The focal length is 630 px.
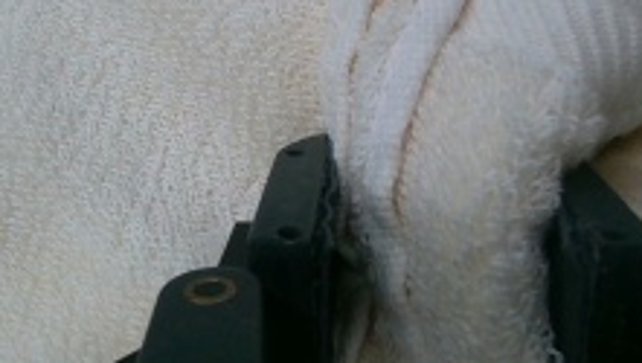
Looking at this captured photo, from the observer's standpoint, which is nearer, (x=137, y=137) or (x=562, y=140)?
(x=562, y=140)

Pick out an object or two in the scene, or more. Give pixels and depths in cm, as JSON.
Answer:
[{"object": "bunched hems", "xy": [443, 222], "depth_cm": 8.0}]

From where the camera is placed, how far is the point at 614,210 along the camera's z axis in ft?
0.241

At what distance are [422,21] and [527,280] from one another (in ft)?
0.121

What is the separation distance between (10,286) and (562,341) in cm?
8.1

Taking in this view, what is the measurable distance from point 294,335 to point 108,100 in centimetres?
5.1

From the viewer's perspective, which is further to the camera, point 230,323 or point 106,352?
point 106,352

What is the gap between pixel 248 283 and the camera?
0.230 ft

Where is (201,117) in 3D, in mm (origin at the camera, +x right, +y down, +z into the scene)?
(-18, -10, 100)

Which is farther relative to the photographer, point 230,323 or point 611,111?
point 611,111

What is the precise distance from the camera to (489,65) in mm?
81

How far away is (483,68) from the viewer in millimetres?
81

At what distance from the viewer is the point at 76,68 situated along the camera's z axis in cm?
10.5

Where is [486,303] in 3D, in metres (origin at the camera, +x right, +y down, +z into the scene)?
(0.021, 0.015, 0.079)

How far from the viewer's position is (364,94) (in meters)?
0.087

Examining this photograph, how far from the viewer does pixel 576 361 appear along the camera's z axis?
0.074m

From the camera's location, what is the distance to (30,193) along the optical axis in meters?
0.103

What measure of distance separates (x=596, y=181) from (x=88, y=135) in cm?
7.6
